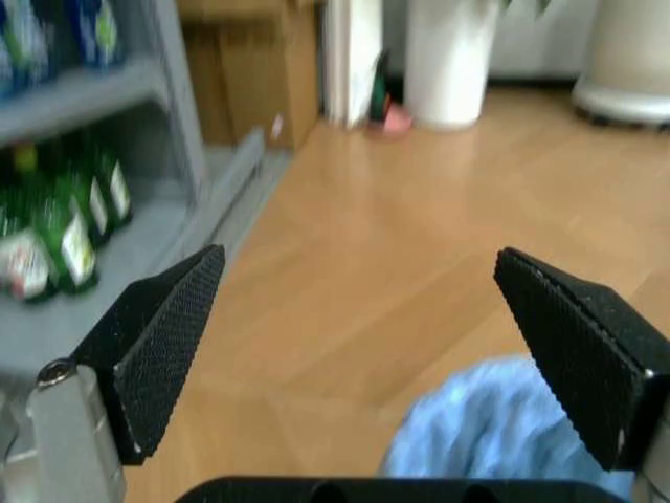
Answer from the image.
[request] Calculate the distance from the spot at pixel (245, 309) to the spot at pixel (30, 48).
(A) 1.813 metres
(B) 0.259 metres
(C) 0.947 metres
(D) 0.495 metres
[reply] D
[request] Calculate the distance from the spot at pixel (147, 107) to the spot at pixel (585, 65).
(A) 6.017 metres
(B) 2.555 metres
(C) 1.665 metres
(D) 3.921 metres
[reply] C
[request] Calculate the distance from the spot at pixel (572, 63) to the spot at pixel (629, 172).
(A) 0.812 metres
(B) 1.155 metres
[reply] A
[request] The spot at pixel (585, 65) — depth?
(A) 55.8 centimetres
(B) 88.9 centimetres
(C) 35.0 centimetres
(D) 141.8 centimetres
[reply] D
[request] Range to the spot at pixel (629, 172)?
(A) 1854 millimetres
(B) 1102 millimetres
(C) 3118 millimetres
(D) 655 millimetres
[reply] B
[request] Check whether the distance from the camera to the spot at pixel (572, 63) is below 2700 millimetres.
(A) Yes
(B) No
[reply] A
